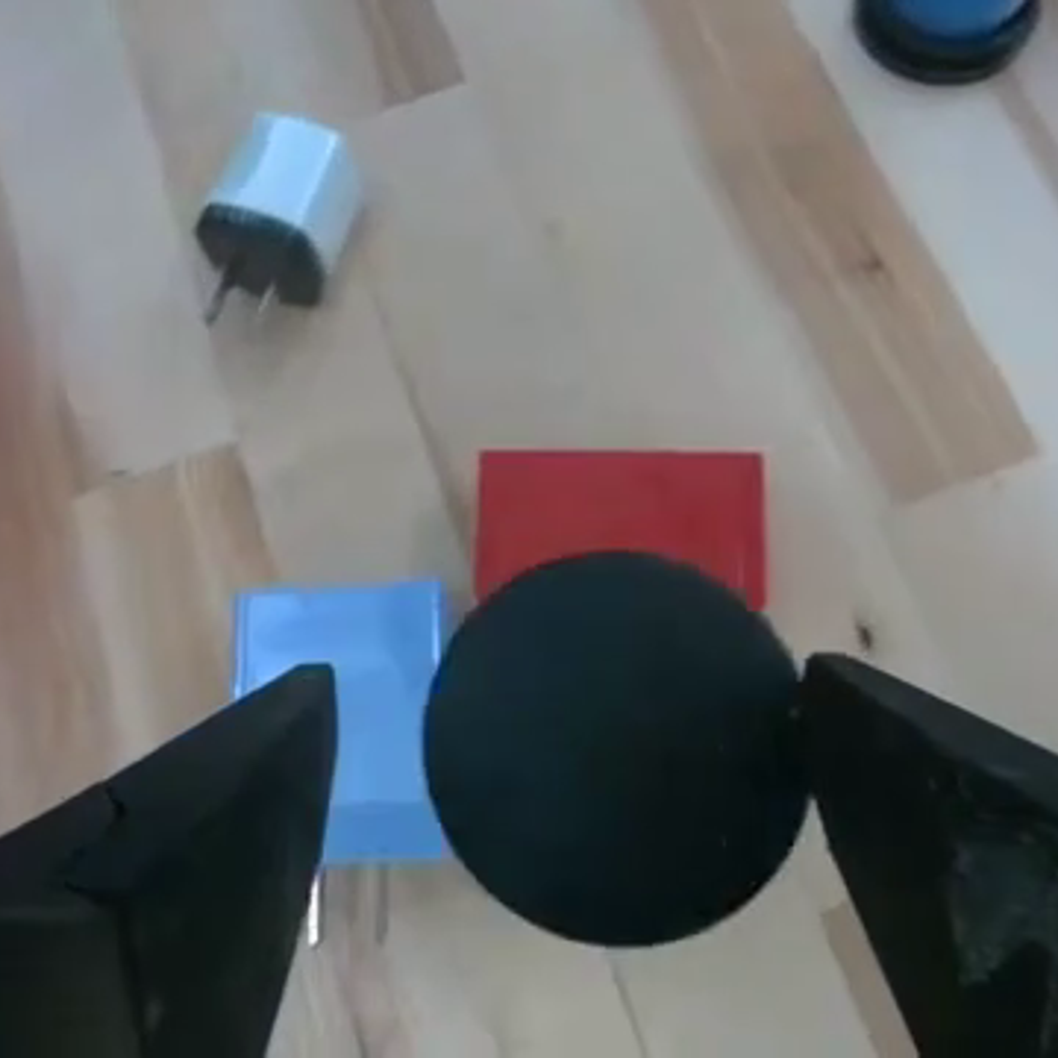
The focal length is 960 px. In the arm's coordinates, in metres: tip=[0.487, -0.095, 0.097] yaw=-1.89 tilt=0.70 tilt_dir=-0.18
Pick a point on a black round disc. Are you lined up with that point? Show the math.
Black round disc: at (615, 703)
Going straight down, the gripper lands at: (582, 706)
Gap right in the image ≈ 0.003 m
Gap up in the image ≈ 0.000 m
Image right, in the arm's axes = (cos(yaw), sin(yaw)) = (cos(-1.89), sin(-1.89)) = (-0.314, -0.949)
Image up, in the arm's axes = (-sin(yaw), cos(yaw)) = (0.949, -0.314)
Move = gap right × image right + gap up × image up = 0.003 × (-0.314, -0.949) + 0.000 × (0.949, -0.314) = (-0.001, -0.003) m
Goal = tip + move = (0.487, -0.095) + (-0.001, -0.003) = (0.486, -0.098) m
Distance to move = √((-0.001)² + (-0.003)²) = 0.003 m
Lined up (within 0.02 m)? 0.003 < 0.02, so yes
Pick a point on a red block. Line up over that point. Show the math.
Red block: at (668, 504)
Going straight down, the gripper lands at: (582, 706)
Gap right in the image ≈ 0.017 m
Gap up in the image ≈ 0.056 m
Image right, in the arm's axes = (cos(yaw), sin(yaw)) = (cos(-1.89), sin(-1.89)) = (-0.314, -0.949)
Image up, in the arm's axes = (-sin(yaw), cos(yaw)) = (0.949, -0.314)
Move = gap right × image right + gap up × image up = 0.017 × (-0.314, -0.949) + 0.056 × (0.949, -0.314) = (0.048, -0.034) m
Goal = tip + move = (0.487, -0.095) + (0.048, -0.034) = (0.535, -0.129) m
Distance to move = √(0.048² + (-0.034)²) = 0.059 m
Lined up already (within 0.02 m)? 0.059 ≥ 0.02, so no
